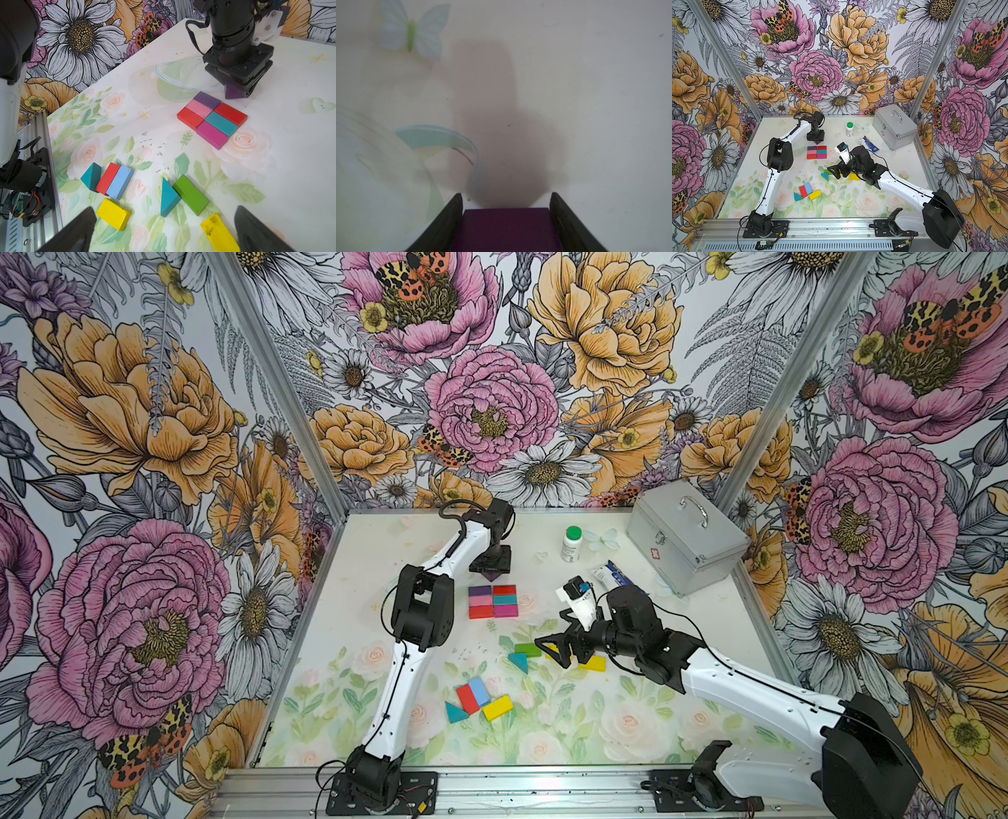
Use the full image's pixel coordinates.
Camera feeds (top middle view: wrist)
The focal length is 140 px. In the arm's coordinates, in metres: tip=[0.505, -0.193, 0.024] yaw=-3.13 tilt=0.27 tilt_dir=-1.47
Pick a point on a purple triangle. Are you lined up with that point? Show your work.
Purple triangle: at (507, 228)
Going straight down, the gripper lands at: (508, 190)
Offset right in the image ≈ 0.000 m
Offset up in the image ≈ -0.007 m
Image right, in the arm's axes = (cos(yaw), sin(yaw)) = (cos(-3.13), sin(-3.13)) = (-1.000, -0.012)
Image up, in the arm's axes = (-sin(yaw), cos(yaw)) = (0.012, -1.000)
Move = offset right × image right + offset up × image up = 0.000 × (-1.000, -0.012) + (-0.007) × (0.012, -1.000) = (0.000, 0.007) m
Target = tip + move = (0.505, -0.193) + (0.000, 0.007) = (0.505, -0.186) m
Distance to move = √(0.000² + 0.007²) = 0.007 m
Lined up (within 0.02 m)? 0.007 < 0.02, so yes
